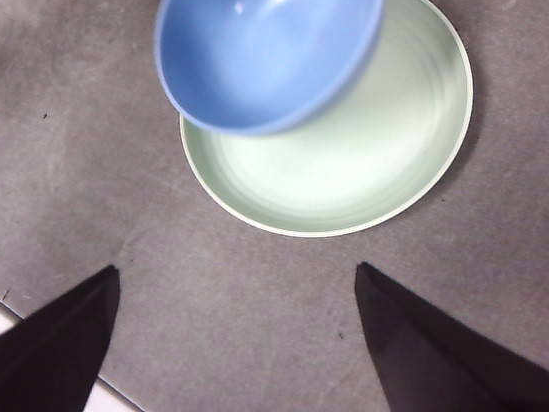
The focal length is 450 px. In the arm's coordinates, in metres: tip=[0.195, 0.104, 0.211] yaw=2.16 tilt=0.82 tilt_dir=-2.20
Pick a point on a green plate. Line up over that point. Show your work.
Green plate: pixel (334, 176)
Where the gripper would land: (337, 324)
Offset right in the image: about 0.006 m
Offset up in the image: about 0.097 m
Image right, in the arm's axes = (cos(yaw), sin(yaw)) = (cos(2.16), sin(2.16)) = (-0.556, 0.831)
Image up, in the arm's axes = (-sin(yaw), cos(yaw)) = (-0.831, -0.556)
Move = offset right * image right + offset up * image up = 0.006 * (-0.556, 0.831) + 0.097 * (-0.831, -0.556) = (-0.084, -0.049) m
New position = tip + move = (0.195, 0.104) + (-0.084, -0.049) = (0.111, 0.055) m
Distance to move = sqrt((-0.084)^2 + (-0.049)^2) = 0.097 m
Already lined up (within 0.02 m)? 0.097 >= 0.02, so no
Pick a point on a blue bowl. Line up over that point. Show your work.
Blue bowl: pixel (261, 42)
Where the gripper would land: (337, 324)
Offset right in the image: about -0.024 m
Offset up in the image: about 0.162 m
Image right, in the arm's axes = (cos(yaw), sin(yaw)) = (cos(2.16), sin(2.16)) = (-0.556, 0.831)
Image up, in the arm's axes = (-sin(yaw), cos(yaw)) = (-0.831, -0.556)
Move = offset right * image right + offset up * image up = -0.024 * (-0.556, 0.831) + 0.162 * (-0.831, -0.556) = (-0.121, -0.110) m
New position = tip + move = (0.195, 0.104) + (-0.121, -0.110) = (0.074, -0.006) m
Distance to move = sqrt((-0.121)^2 + (-0.110)^2) = 0.164 m
Already lined up (within 0.02 m)? 0.164 >= 0.02, so no
